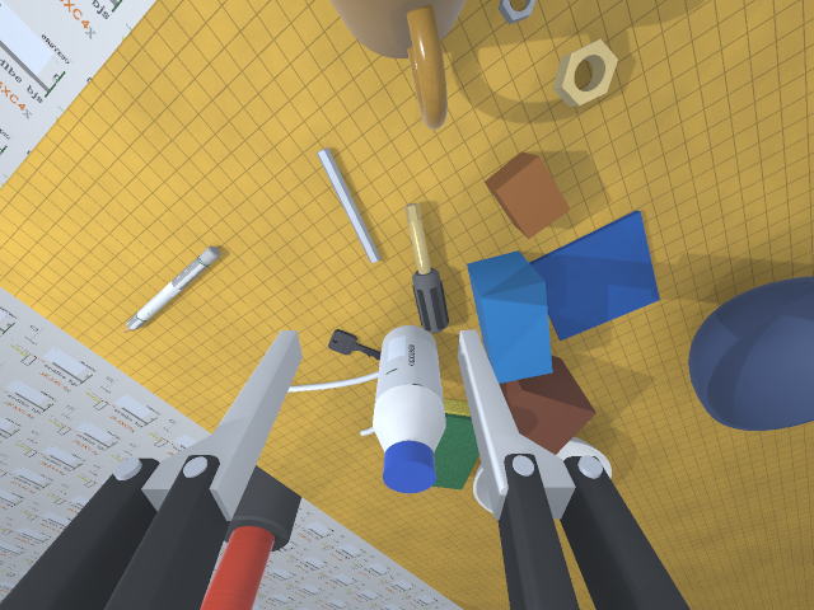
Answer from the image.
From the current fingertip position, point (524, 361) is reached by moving 9.3 cm to the right, 6.9 cm down and 7.0 cm forward.
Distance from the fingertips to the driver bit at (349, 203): 12.5 cm.
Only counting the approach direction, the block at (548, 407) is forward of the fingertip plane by 6.1 cm.
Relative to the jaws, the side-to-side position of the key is 3.8 cm to the left.
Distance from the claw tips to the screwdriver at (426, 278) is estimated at 11.1 cm.
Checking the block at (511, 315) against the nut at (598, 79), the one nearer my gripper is the block.
